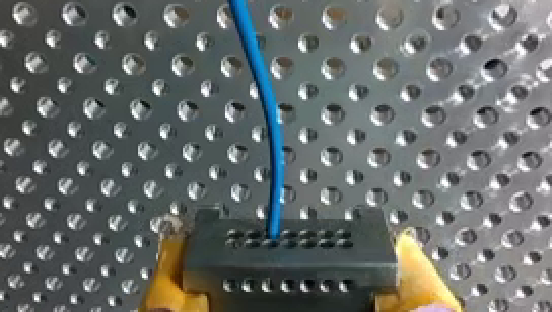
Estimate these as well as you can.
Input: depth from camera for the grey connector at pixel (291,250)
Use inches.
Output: around 5.0 inches
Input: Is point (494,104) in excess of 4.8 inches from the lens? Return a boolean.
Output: true
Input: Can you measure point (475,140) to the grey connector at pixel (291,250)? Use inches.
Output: around 5.8 inches
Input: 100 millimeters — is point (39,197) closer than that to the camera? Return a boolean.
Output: false
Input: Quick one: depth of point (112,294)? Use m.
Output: around 0.313 meters
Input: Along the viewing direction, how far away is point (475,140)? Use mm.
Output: around 249 millimeters
